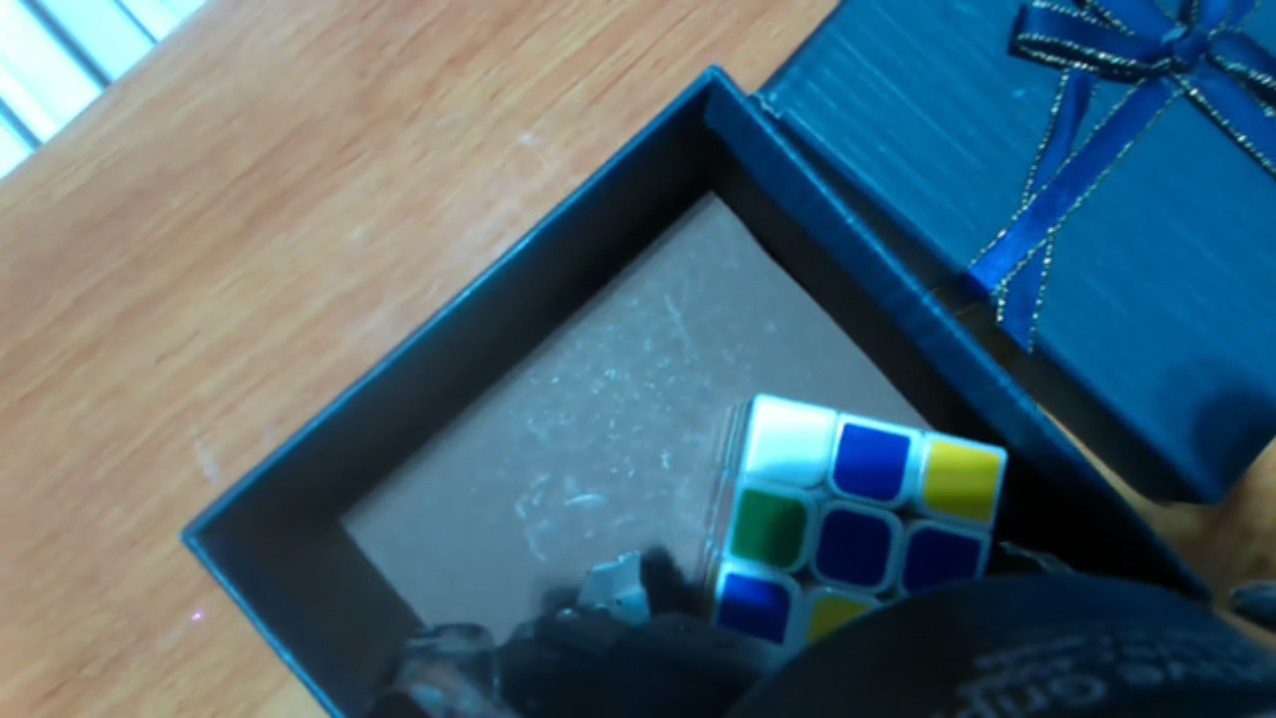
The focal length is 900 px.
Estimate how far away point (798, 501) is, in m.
0.192
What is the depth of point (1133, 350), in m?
0.220
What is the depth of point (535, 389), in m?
0.252
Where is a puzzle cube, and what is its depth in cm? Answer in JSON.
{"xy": [946, 549], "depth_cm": 19.2}
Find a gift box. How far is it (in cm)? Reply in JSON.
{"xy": [1039, 136], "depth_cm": 22.5}
